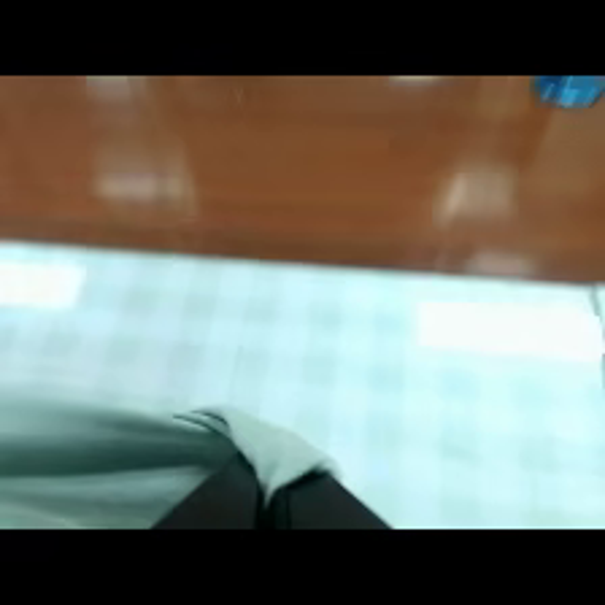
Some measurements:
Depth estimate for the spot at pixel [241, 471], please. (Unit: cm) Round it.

16cm

